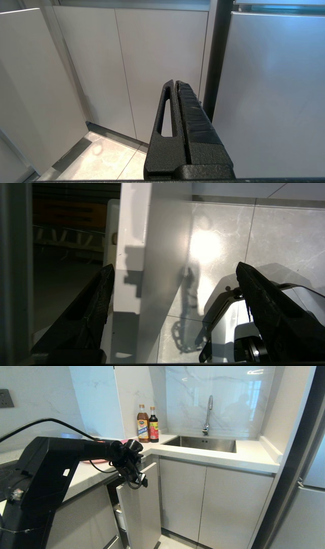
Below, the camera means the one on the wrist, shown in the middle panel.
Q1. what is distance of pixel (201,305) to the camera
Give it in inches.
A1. 35.1 in

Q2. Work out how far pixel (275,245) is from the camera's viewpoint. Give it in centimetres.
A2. 77.4 cm

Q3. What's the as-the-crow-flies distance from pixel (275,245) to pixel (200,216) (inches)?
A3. 15.0 in

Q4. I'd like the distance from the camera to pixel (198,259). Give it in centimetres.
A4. 86.3 cm

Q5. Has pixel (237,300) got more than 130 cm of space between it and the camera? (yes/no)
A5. no

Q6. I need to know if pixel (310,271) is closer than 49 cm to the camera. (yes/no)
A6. no

